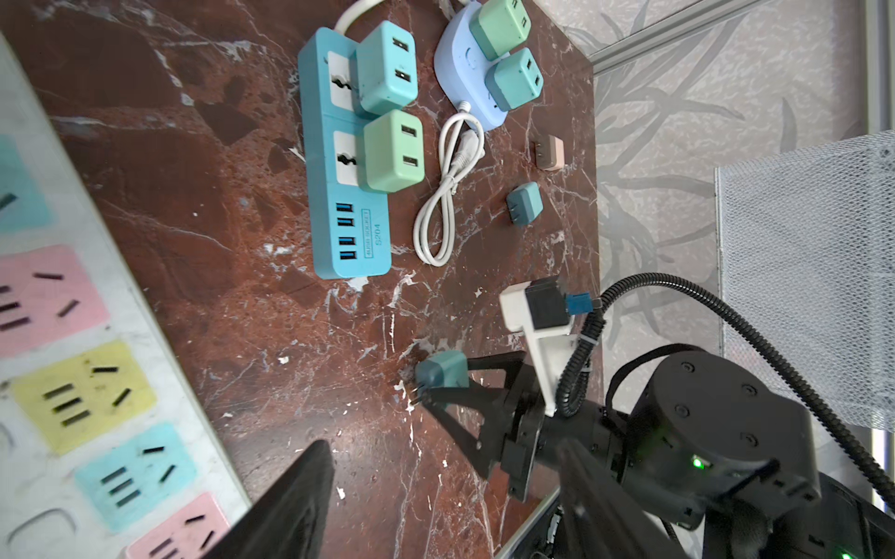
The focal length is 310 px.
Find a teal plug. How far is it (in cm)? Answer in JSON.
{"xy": [514, 80], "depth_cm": 32.0}
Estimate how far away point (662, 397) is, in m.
0.170
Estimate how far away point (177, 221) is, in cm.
18.1
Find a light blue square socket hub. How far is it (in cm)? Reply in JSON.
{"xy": [128, 480], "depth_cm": 14.5}
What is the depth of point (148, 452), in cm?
15.0
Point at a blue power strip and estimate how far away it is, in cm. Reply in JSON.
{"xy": [349, 212], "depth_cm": 22.3}
